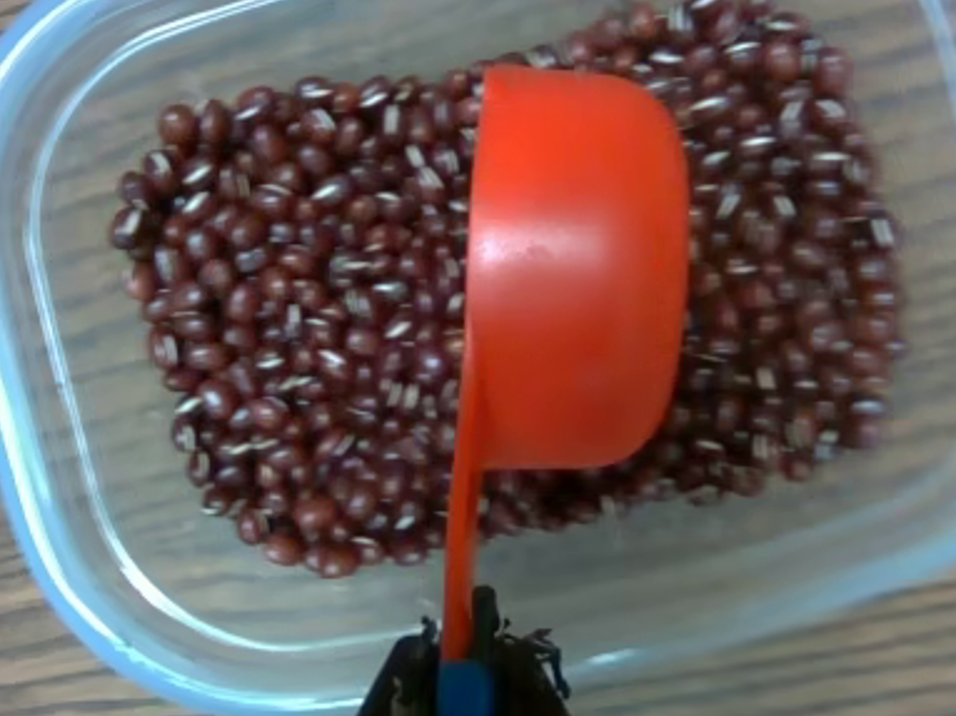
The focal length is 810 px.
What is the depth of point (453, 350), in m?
0.15
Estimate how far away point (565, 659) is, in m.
0.19
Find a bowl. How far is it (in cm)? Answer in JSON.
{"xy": [185, 18], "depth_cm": 18.6}
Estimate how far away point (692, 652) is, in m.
0.19
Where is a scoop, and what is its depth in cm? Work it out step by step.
Position in the image: (580, 178)
Edges: (461, 361), (673, 376)
Span in the image = sqrt((673 - 461)^2 + (376 - 361)^2) = 213 px
Real span: about 2.8 cm
Distance from the camera = focal length * real span / span in the image = 810 * 2.8 / 213 = 10.6 cm
